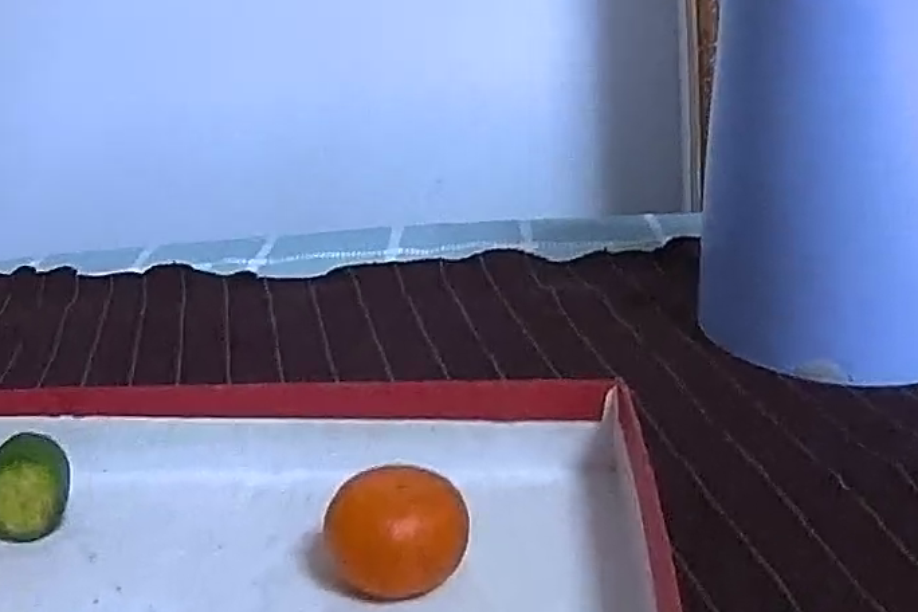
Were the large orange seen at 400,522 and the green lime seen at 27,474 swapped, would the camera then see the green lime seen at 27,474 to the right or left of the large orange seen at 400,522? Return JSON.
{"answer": "right"}
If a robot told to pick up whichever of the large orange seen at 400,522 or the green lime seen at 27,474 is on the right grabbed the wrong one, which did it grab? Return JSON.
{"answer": "the green lime"}
